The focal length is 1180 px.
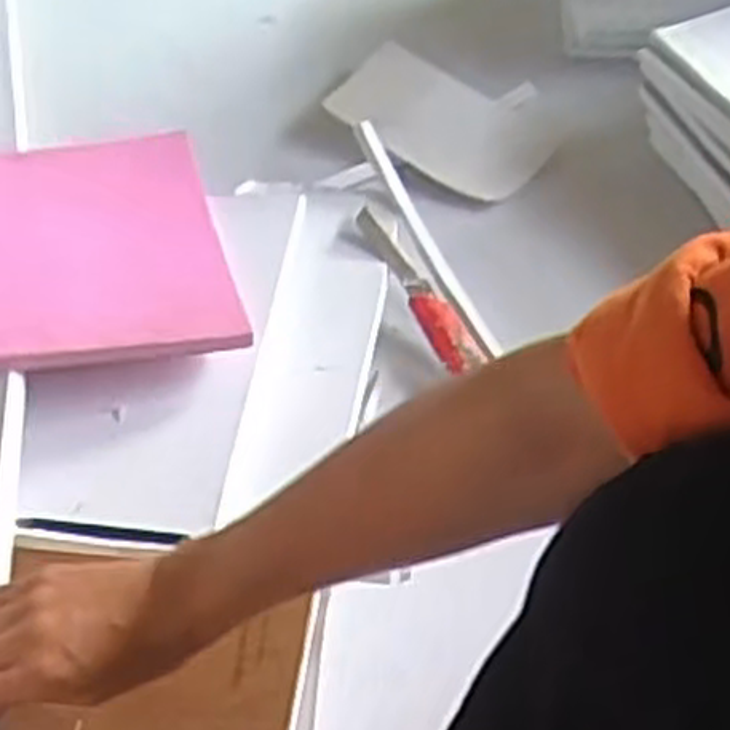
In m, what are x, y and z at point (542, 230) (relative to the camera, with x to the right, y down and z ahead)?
(0.144, -0.108, 0.972)

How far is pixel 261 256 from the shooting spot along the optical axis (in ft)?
3.151

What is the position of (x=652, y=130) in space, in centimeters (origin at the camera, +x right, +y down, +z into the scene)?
(23.4, -19.0, 98.0)

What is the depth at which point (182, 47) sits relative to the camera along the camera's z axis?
1.185 meters

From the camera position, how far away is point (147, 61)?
1.207 meters

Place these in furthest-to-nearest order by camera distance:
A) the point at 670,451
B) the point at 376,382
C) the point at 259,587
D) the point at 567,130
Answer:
the point at 567,130, the point at 376,382, the point at 259,587, the point at 670,451

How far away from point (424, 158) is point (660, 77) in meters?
0.208

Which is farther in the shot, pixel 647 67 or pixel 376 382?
pixel 647 67

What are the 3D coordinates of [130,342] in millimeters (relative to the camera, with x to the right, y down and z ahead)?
(-153, -14, 774)

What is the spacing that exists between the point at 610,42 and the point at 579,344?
748mm

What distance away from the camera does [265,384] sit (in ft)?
2.576

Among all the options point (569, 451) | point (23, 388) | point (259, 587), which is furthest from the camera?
point (23, 388)

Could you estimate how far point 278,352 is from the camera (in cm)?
79.8

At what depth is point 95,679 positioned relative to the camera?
51.7 cm

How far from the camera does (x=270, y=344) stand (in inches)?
31.43

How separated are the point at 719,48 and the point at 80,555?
2.082 feet

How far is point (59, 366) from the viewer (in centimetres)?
73.6

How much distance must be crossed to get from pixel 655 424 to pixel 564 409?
0.168 ft

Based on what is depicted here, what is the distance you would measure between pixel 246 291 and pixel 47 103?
1.464 ft

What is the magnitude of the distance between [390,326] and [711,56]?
34.4 cm

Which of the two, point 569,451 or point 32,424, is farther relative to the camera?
point 32,424

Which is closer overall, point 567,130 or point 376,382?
point 376,382

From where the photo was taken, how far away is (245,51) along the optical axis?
1183 mm
